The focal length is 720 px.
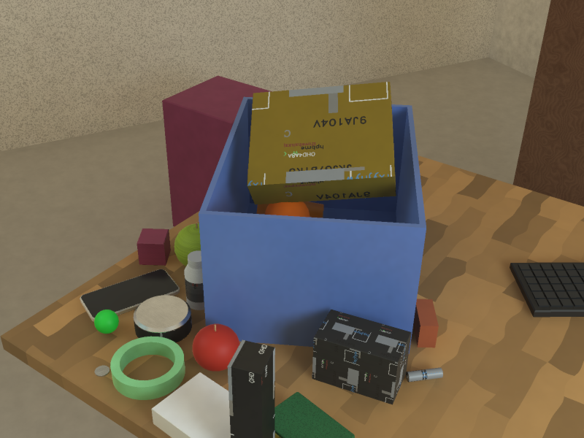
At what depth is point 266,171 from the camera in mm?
1085

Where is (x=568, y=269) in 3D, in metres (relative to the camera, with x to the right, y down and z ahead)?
(0.464, 0.085, 1.208)

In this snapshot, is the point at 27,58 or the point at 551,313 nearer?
the point at 551,313

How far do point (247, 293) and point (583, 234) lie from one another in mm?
680

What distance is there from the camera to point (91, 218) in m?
2.975

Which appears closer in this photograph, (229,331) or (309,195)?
(229,331)

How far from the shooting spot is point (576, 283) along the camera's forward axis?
3.858ft

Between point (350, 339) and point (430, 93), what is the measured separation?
3413mm

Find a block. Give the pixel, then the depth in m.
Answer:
(425, 323), 1.046 m

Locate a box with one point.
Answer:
(322, 144)

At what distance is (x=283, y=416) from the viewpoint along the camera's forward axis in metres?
0.909

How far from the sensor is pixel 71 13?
3.318 m

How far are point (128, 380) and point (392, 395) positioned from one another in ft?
1.159

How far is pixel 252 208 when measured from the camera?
1.384m

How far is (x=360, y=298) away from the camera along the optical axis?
1.005 metres

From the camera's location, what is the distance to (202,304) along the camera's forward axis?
1124mm

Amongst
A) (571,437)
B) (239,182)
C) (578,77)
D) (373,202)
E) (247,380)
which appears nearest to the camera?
(247,380)

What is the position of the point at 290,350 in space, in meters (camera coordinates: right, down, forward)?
(-0.003, 0.193, 1.054)

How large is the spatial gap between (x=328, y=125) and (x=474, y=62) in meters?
3.782
